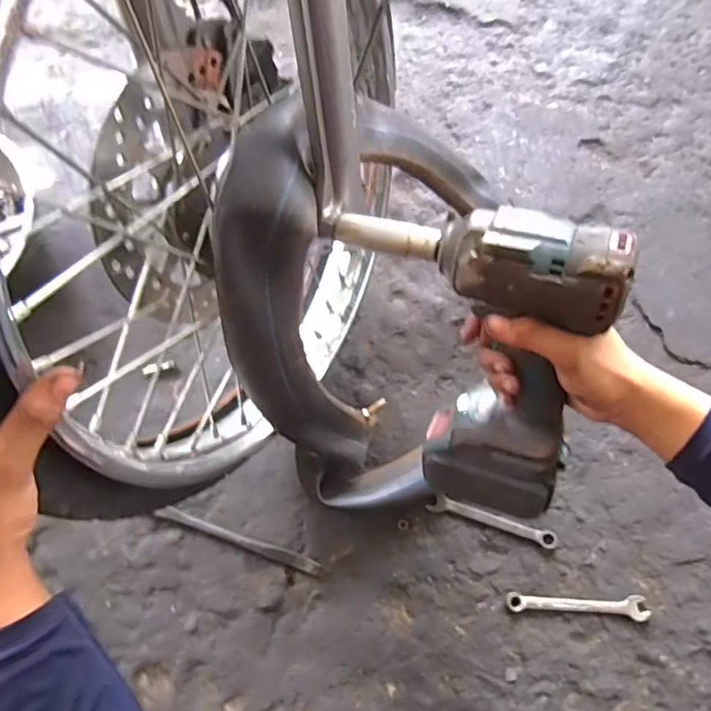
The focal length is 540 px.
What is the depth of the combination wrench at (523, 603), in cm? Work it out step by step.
Edges: (506, 605), (648, 609)
True span across the view ≈ 16.4 cm
Span in pixels = sqrt((648 - 506)^2 + (609 - 605)^2) = 142 px
Distance from the camera = focal length * true span / span in pixels = 540 * 16.4 / 142 = 62.4 cm
